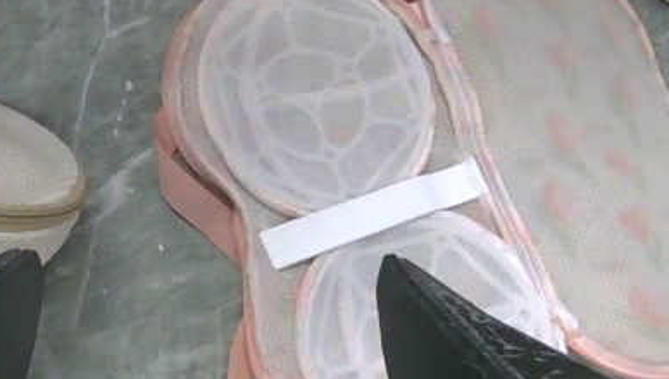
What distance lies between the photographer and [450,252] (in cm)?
43.6

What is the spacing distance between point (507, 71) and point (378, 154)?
11.6 centimetres

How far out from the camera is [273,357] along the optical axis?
1.219 feet

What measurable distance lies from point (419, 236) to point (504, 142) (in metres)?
0.093

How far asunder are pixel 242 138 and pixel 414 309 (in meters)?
0.300

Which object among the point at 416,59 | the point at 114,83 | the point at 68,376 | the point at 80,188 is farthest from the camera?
the point at 416,59

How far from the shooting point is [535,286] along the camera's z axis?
445 mm

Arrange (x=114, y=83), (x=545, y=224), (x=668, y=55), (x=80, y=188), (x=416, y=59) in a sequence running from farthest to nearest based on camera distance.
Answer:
(x=668, y=55), (x=545, y=224), (x=416, y=59), (x=114, y=83), (x=80, y=188)

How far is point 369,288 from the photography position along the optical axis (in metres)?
0.416

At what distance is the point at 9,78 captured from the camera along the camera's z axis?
39.5 centimetres

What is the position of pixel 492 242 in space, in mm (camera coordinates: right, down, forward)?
(88, 30, 440)

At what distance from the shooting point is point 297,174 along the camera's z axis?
0.419 meters

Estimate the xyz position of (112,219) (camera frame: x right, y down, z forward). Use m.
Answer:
(-0.120, 0.016, 0.390)

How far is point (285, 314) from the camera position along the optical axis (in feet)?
1.262

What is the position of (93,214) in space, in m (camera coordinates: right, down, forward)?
(-0.130, 0.013, 0.387)

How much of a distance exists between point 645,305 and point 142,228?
31.5 cm

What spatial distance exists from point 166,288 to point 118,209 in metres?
0.051

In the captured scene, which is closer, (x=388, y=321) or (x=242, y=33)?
(x=388, y=321)

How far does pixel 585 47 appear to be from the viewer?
1.731ft

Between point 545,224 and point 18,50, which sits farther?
point 545,224

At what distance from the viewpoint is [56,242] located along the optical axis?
30.0 cm

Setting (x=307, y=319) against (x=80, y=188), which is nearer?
(x=80, y=188)
